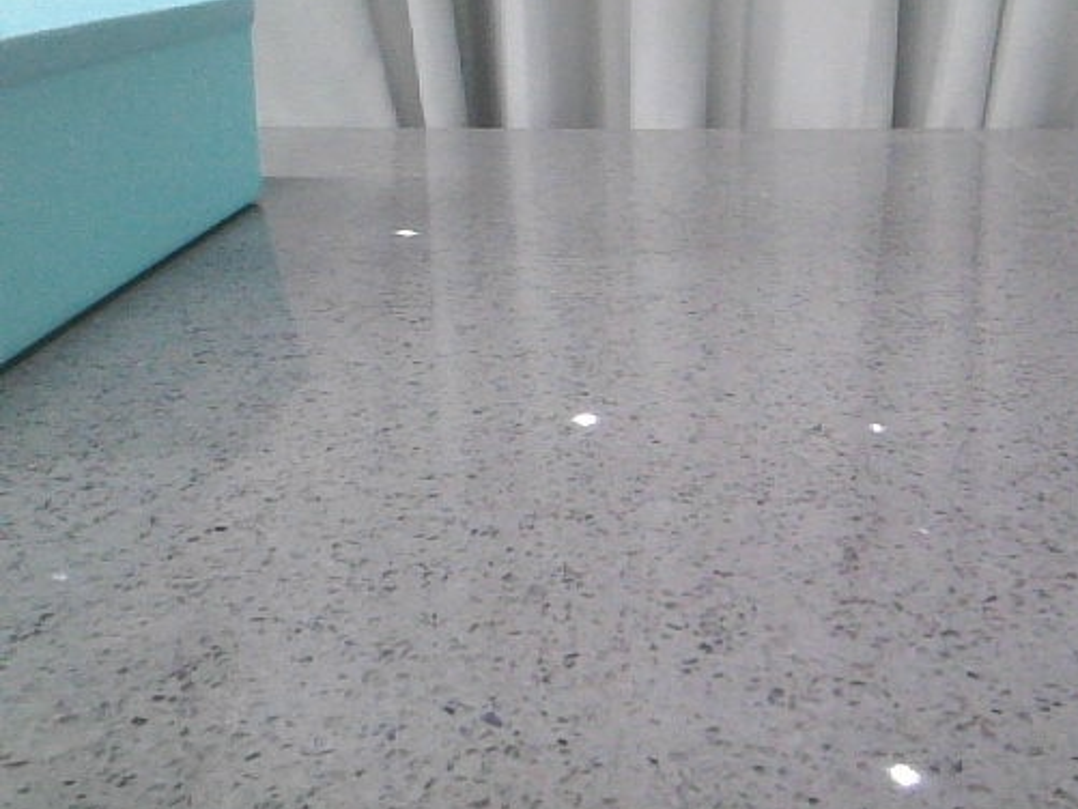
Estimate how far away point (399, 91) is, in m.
0.809
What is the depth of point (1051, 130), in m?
0.771
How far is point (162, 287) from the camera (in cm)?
44.0
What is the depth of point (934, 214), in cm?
77.4
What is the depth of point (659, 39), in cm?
72.5
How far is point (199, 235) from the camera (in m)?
0.475
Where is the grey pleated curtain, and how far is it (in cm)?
(379, 9), 78.8 cm
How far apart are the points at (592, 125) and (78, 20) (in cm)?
38.7
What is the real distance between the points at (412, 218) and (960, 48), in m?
0.436
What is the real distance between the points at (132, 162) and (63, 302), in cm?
7.5
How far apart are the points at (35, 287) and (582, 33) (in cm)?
52.3
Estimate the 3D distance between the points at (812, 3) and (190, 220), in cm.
44.8
